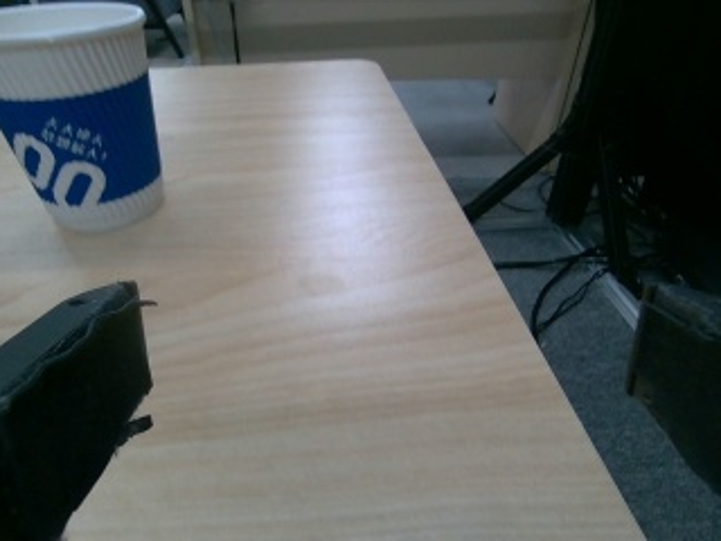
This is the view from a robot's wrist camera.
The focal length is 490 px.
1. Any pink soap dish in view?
no
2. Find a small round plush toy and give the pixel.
The camera can't see the small round plush toy from here.
